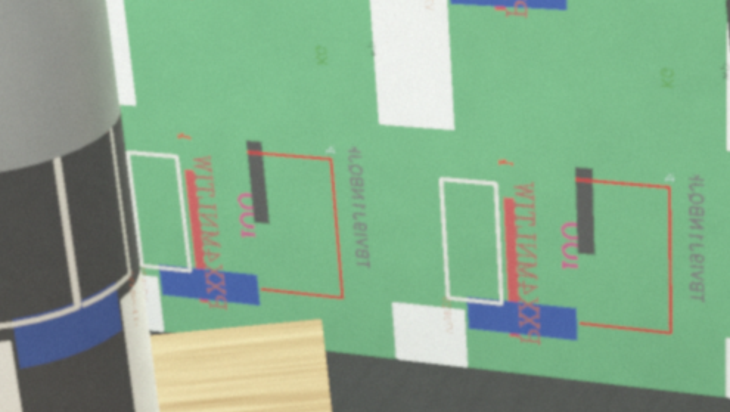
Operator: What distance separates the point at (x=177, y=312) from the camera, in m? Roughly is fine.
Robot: 1.08 meters
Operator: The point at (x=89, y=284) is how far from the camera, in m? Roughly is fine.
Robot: 0.55 meters
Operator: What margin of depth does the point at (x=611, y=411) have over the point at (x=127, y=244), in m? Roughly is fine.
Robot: 0.12 meters
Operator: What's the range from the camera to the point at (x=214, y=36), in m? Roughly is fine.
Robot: 1.00 meters
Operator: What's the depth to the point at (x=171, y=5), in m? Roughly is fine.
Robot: 1.00 meters
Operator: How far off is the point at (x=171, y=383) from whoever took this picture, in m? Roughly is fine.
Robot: 0.73 meters
